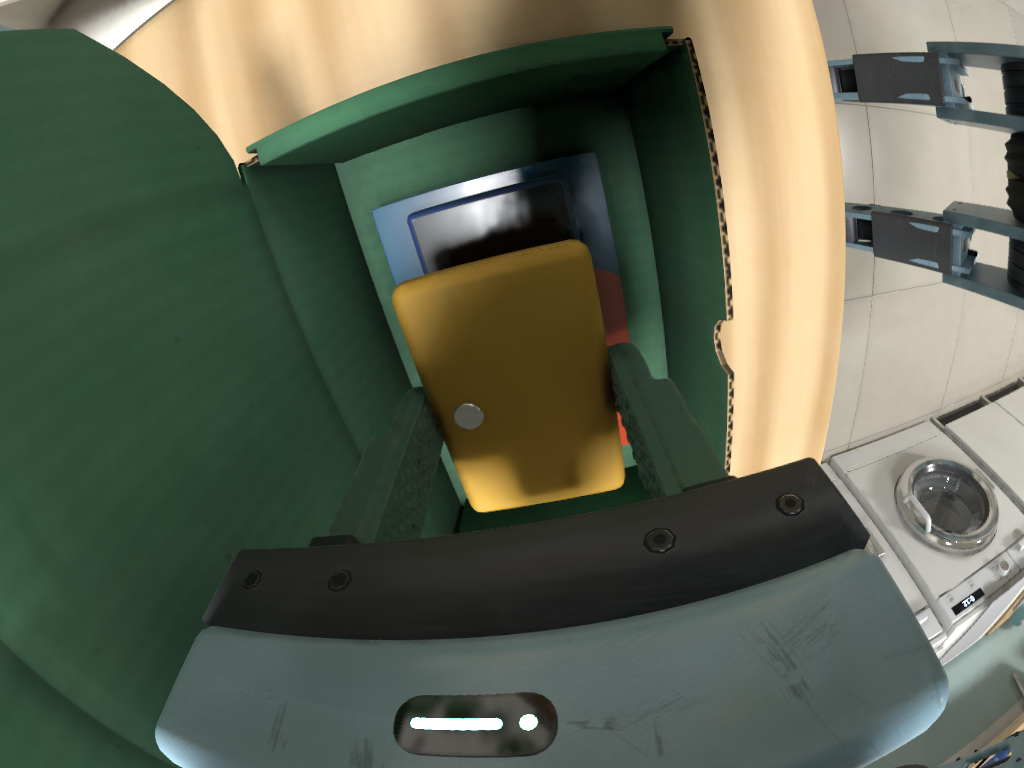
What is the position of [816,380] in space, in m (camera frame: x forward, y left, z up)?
(0.228, -0.192, 0.002)

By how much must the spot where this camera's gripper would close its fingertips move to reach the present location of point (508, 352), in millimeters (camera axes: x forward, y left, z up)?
(-21, 5, 12)

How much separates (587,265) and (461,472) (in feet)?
0.280

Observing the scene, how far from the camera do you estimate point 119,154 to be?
6.6 centimetres

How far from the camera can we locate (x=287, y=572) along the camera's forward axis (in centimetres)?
6.6

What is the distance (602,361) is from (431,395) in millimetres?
56

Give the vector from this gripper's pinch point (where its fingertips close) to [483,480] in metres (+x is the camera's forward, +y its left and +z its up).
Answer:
(0.004, 0.014, -0.034)

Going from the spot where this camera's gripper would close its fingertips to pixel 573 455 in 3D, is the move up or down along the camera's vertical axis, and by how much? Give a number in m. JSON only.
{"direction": "down", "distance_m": 0.023}

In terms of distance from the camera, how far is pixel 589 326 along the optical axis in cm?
12.7

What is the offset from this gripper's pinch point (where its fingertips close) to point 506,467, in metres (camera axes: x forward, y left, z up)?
(0.001, 0.006, -0.028)

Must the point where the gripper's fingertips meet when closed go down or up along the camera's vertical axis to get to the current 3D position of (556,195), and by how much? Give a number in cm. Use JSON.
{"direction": "up", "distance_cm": 7.7}

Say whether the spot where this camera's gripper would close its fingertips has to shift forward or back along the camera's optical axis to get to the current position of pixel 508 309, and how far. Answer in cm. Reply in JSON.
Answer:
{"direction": "back", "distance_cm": 2.7}

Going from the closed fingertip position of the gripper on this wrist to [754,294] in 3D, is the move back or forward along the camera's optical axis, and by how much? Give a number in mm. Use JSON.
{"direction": "forward", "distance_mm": 51}

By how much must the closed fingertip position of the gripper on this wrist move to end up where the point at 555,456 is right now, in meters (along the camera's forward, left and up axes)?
(-0.002, -0.012, -0.023)

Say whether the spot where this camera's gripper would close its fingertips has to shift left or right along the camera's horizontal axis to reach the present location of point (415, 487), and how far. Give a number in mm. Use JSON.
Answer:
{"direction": "left", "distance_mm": 31}

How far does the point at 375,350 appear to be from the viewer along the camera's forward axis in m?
0.195

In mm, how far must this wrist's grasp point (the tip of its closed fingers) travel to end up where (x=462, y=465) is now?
35

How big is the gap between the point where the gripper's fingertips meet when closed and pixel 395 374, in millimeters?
86

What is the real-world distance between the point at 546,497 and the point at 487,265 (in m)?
0.088

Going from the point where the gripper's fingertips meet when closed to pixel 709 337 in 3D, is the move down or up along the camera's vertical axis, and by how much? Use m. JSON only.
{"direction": "up", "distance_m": 0.020}
